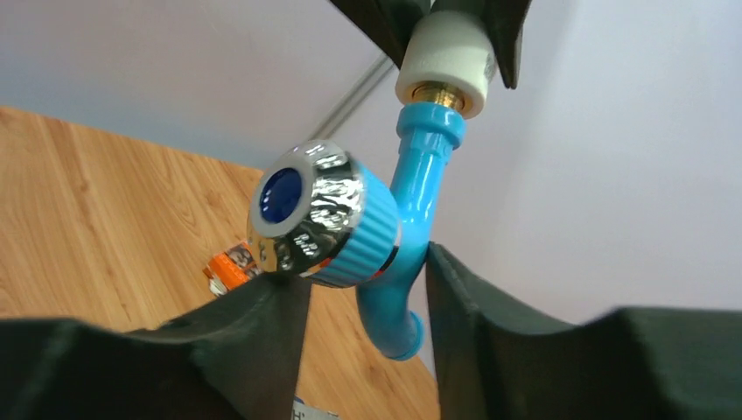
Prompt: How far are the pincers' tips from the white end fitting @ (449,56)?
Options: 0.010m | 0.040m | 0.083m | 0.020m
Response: 0.083m

